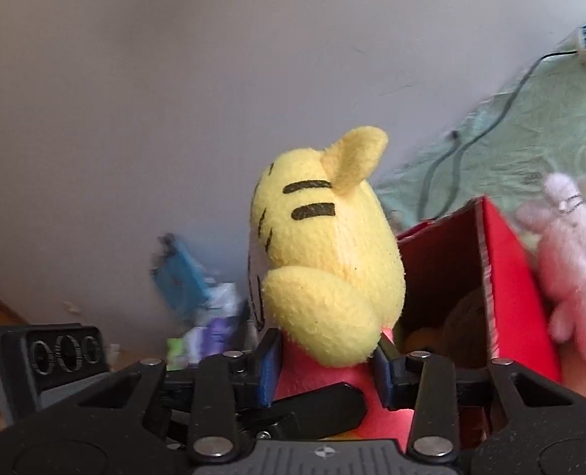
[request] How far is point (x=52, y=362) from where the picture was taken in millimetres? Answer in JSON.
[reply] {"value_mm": 157}
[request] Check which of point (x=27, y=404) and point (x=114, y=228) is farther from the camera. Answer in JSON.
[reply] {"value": "point (x=114, y=228)"}
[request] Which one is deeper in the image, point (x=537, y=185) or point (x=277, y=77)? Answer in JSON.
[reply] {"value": "point (x=277, y=77)"}
